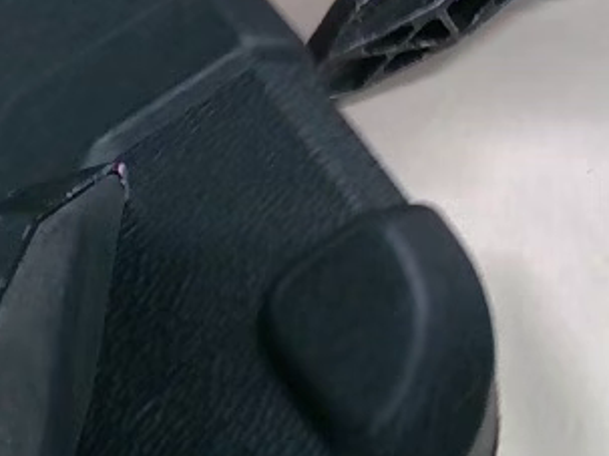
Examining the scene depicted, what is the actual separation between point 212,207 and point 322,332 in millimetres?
23

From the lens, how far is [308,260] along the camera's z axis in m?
0.098

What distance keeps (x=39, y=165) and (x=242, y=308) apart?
35 millimetres

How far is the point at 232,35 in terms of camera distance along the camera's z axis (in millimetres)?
115

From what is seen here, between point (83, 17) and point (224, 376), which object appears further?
point (83, 17)

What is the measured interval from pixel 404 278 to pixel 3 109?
6.2 centimetres

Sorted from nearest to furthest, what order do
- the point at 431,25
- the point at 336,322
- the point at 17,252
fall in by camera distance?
the point at 17,252 < the point at 336,322 < the point at 431,25

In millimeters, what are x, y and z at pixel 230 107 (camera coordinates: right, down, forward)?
(-10, -17, 110)

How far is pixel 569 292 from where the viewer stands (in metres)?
0.154

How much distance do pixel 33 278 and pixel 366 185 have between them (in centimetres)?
4.6

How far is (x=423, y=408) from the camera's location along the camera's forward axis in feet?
0.296

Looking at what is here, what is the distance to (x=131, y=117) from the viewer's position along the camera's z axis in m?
0.111

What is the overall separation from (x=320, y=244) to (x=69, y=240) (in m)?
0.031

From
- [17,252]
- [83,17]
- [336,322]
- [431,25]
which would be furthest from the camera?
[431,25]

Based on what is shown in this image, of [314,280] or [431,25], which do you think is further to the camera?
[431,25]

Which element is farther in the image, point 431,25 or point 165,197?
point 431,25

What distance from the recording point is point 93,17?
0.119 m

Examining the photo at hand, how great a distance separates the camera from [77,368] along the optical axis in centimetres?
8.7

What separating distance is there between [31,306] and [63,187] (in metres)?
0.018

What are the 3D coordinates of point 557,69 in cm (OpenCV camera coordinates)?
(5.8, -3.6, 17.7)

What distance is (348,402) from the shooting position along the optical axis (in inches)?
3.55

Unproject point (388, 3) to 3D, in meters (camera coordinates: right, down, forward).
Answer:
(0.016, -0.044, 0.151)

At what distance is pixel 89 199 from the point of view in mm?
90
